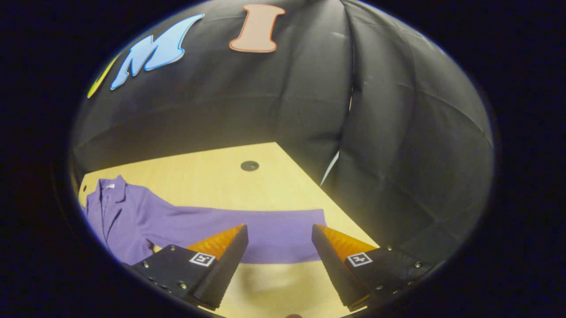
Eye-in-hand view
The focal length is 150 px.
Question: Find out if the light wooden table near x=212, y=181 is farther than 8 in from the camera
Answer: Yep.

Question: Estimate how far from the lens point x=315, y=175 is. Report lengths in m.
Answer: Roughly 0.72 m.

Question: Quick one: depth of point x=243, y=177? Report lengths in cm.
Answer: Roughly 37 cm.

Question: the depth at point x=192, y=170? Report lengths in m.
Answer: Roughly 0.36 m.

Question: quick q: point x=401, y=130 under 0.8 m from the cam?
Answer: Yep.

